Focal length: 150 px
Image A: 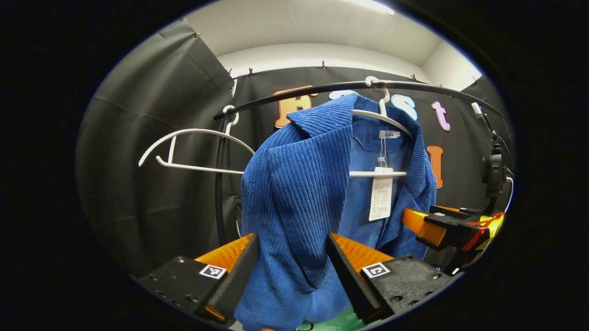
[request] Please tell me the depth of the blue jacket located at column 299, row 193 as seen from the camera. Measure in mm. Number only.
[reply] 107
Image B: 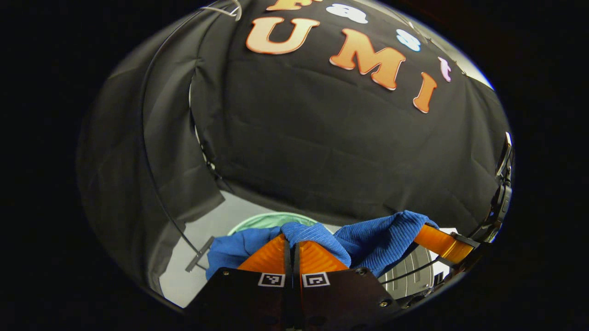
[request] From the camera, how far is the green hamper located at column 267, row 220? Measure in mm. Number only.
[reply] 404
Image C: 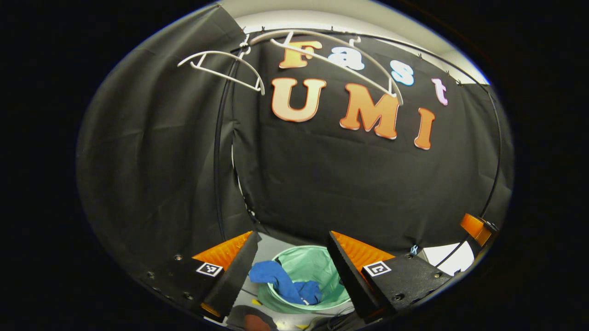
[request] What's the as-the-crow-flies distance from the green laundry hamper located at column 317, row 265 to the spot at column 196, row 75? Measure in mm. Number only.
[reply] 1189
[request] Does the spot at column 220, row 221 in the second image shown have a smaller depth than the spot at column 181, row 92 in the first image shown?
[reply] no
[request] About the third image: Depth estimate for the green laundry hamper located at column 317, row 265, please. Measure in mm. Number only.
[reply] 541
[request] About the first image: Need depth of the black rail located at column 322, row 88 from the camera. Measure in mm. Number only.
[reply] 227
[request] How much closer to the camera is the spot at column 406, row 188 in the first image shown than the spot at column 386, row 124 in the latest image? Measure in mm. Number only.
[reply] 484
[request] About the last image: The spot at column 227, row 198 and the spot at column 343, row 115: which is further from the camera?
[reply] spot at column 227, row 198
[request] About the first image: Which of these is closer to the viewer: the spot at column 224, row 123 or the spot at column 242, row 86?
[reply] spot at column 224, row 123
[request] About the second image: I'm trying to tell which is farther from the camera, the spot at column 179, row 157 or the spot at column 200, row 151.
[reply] spot at column 200, row 151
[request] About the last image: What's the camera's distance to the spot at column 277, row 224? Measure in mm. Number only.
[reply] 1062
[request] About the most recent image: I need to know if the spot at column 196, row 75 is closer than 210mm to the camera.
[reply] no
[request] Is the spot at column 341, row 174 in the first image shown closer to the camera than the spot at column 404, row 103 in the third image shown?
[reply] yes
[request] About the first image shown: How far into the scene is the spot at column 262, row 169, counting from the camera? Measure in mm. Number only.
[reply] 113
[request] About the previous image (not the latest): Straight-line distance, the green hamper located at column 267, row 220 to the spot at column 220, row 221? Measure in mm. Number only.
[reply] 549
